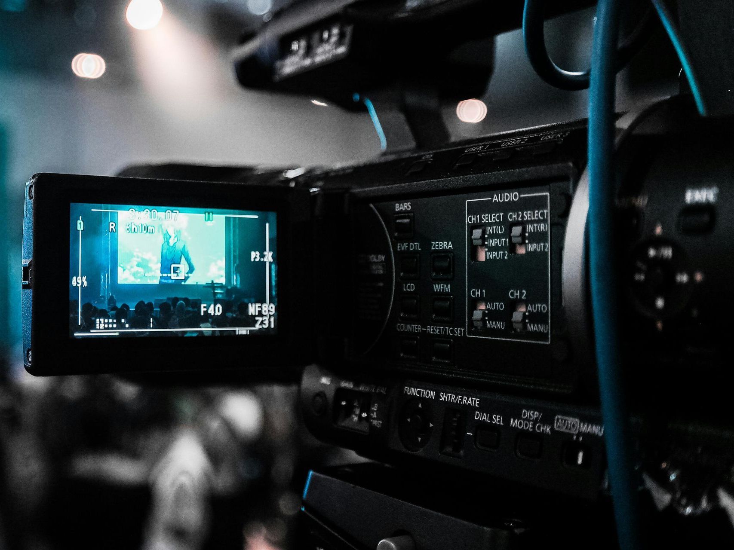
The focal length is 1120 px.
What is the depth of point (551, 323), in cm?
34.5
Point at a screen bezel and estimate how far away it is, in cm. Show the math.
Location: (185, 347)
Edges: (33, 277), (308, 282)
Size in the image = sqrt((308 - 33)^2 + (282 - 277)^2) = 275 px
True size: about 9.8 cm
Distance = focal length * true size / size in the image = 1120 * 9.8 / 275 = 39.9 cm
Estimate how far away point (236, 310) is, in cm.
41.6
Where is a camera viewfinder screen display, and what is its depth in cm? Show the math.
Location: (170, 271)
Edges: (69, 270), (276, 273)
Size in the image = sqrt((276 - 69)^2 + (273 - 270)^2) = 207 px
True size: about 7.4 cm
Distance = focal length * true size / size in the image = 1120 * 7.4 / 207 = 40.0 cm
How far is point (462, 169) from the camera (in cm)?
37.9
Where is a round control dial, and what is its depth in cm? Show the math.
Location: (661, 279)
Edges: (656, 239), (665, 316)
Size in the image = sqrt((665 - 656)^2 + (316 - 239)^2) = 78 px
True size: about 2.1 cm
Distance = focal length * true size / size in the image = 1120 * 2.1 / 78 = 30.2 cm
